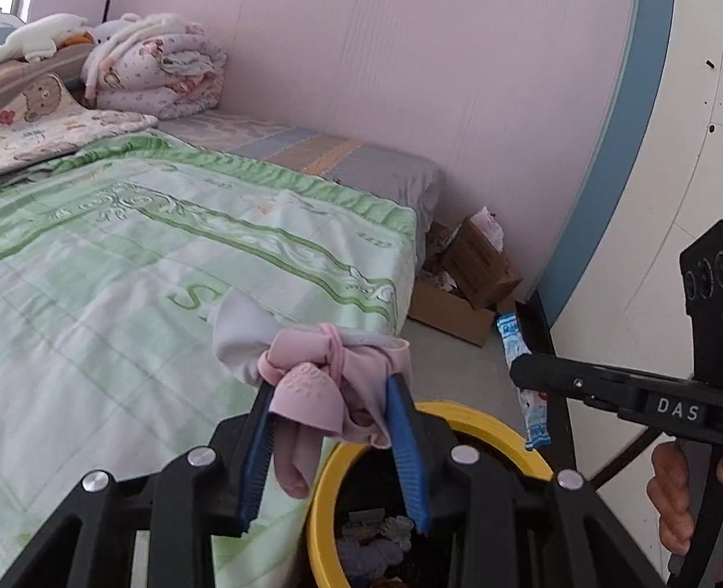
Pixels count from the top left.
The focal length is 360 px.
Quick one: depth of pixel (243, 251)? [inches] Roughly is fine. Answer in JSON. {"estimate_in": 20}
Compute the norm of the vector from pixel (509, 323) to pixel (407, 128). [inches] Roughly is fine. Answer in JSON. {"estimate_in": 59}
i need the depth for pixel (509, 323)
[inches] Roughly is fine. Answer in JSON. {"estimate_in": 8}
Looking at this photo, what's the depth of pixel (393, 44)? [inches] Roughly is fine. Answer in JSON. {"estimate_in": 52}
Based on this photo, what's the distance between pixel (430, 379) and pixel (243, 251)? [inches] Roughly is fine. Answer in JSON. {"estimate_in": 35}
Estimate the distance from the camera to pixel (407, 128). [inches] Roughly is fine. Answer in JSON. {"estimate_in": 59}
Say the depth of pixel (391, 482). [inches] Roughly is fine. Answer in JSON. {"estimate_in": 17}
